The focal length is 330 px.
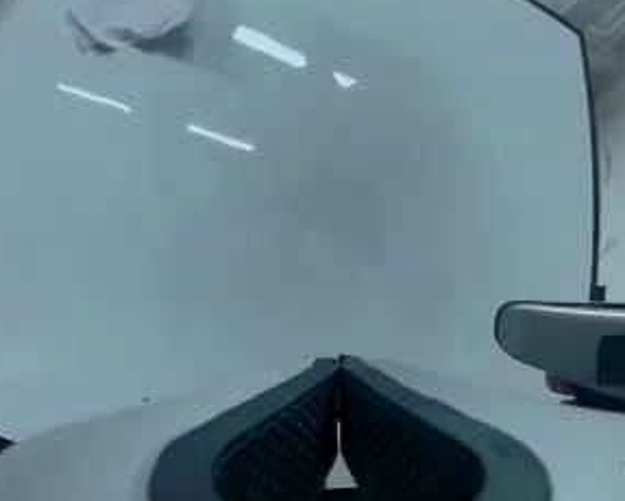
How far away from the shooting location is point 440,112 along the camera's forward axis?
44.0cm

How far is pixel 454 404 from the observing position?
7.3 centimetres

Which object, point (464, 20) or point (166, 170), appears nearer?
point (166, 170)

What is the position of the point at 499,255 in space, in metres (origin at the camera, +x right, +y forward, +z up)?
(0.288, 0.470, -0.015)

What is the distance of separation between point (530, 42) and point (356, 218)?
53.3 cm

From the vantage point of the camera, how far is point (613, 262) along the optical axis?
2.037 metres

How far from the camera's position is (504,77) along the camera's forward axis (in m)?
0.473

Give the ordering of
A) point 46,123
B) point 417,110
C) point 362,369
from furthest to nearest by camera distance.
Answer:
1. point 417,110
2. point 46,123
3. point 362,369

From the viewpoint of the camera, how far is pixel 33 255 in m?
0.317

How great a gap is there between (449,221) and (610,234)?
107.31 inches

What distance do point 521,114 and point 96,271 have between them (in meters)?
0.680

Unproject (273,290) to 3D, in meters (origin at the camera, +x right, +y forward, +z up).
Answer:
(-0.046, 0.386, -0.048)

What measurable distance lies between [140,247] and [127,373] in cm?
14.6

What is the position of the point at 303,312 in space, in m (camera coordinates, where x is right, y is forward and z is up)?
(-0.010, 0.395, -0.075)

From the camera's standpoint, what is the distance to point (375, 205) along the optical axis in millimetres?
415

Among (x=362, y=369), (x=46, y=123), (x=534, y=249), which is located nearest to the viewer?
(x=362, y=369)

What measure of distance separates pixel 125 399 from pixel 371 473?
36.0 cm

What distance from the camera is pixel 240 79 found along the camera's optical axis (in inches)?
14.51

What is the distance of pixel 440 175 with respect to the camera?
0.440 meters

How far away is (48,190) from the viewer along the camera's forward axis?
1.047ft

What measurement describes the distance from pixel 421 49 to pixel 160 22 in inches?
14.86

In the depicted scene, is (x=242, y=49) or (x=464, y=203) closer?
(x=242, y=49)

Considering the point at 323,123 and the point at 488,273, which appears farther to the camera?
the point at 488,273
